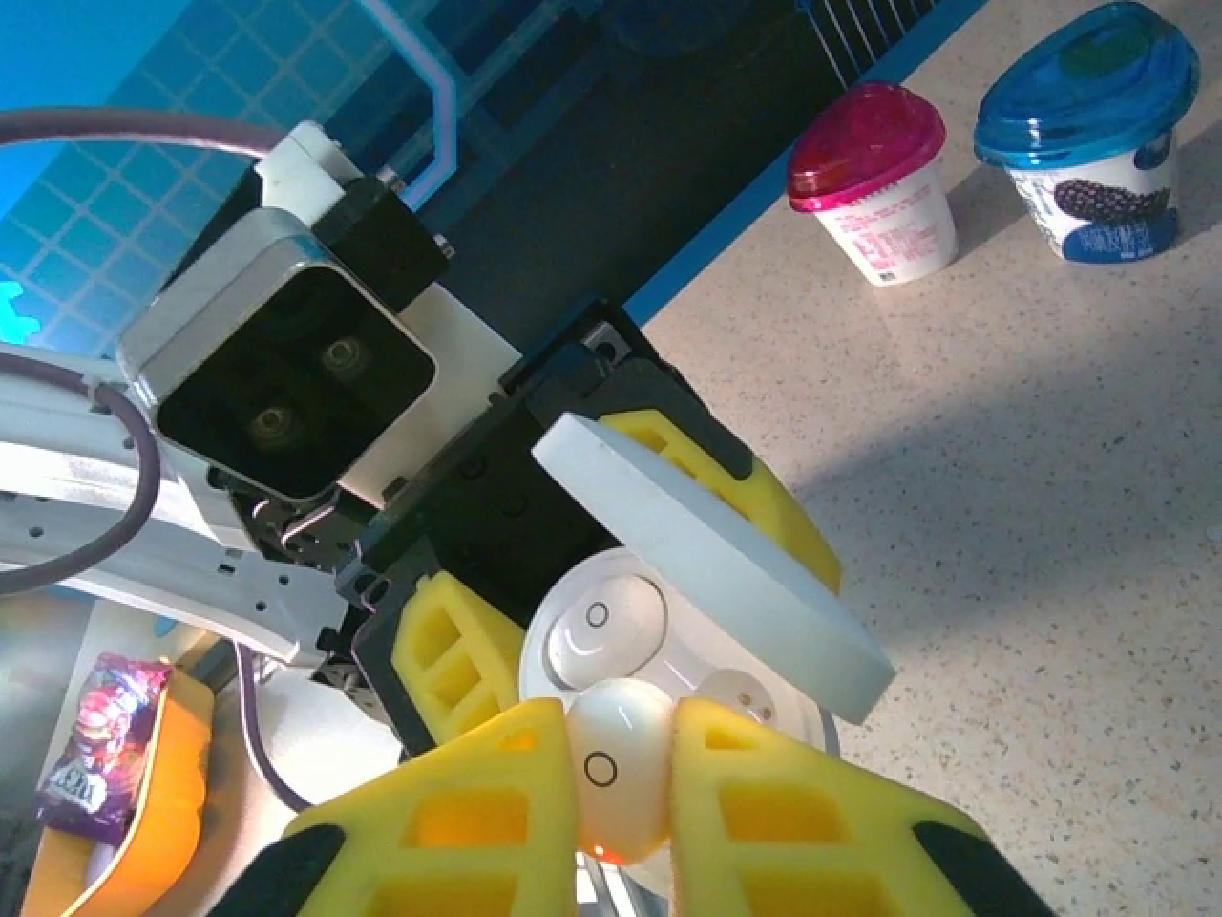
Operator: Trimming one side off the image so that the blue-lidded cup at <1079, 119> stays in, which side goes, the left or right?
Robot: left
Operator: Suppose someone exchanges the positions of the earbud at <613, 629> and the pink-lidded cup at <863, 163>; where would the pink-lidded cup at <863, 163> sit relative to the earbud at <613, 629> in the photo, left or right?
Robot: left
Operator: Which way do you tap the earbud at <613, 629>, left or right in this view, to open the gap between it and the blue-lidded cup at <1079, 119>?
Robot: left
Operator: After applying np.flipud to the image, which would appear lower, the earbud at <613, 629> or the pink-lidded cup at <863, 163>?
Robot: the pink-lidded cup
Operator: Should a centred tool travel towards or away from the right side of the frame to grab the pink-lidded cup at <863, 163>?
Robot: towards
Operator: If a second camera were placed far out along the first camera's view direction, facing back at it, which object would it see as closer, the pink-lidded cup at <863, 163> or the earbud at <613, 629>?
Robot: the pink-lidded cup
